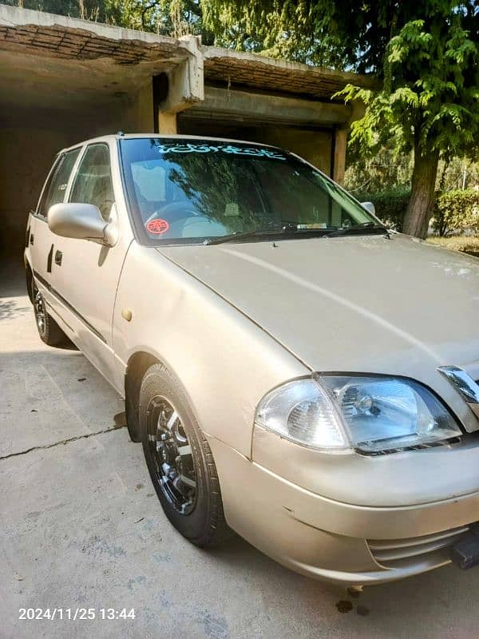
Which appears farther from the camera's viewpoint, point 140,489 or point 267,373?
point 140,489

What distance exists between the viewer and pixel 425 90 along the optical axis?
641 cm

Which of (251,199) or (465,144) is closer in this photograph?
(251,199)

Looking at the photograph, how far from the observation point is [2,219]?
41.9 ft

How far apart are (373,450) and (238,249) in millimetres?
1226

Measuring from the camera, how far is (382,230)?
115 inches

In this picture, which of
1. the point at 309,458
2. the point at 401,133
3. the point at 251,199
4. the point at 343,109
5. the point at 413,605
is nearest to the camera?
the point at 309,458

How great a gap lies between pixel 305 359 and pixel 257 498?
464 millimetres

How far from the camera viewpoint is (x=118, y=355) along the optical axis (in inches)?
89.3

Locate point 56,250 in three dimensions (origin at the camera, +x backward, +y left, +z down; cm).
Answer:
(-330, 130, -49)

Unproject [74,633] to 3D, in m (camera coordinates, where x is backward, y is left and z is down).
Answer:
(-1.60, 0.57, 1.08)

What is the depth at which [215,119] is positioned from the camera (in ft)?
29.7

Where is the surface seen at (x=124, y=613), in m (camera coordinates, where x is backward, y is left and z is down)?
(-1.67, 0.41, 1.06)

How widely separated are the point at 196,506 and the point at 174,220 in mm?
1380

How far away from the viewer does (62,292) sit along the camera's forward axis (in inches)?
125

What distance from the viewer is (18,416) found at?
10.1 ft

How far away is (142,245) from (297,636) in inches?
66.1

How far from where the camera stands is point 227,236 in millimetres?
2389

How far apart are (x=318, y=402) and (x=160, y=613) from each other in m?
1.01

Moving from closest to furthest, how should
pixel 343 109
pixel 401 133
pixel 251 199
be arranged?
pixel 251 199
pixel 401 133
pixel 343 109

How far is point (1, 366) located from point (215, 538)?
115 inches

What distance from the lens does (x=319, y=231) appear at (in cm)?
267
